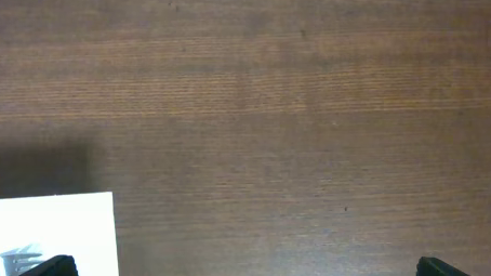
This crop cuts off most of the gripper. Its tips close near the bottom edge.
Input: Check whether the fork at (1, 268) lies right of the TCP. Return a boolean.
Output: False
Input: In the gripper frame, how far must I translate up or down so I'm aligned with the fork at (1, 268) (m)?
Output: down by 0.129
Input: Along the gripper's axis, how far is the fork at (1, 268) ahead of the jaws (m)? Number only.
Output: 0.133
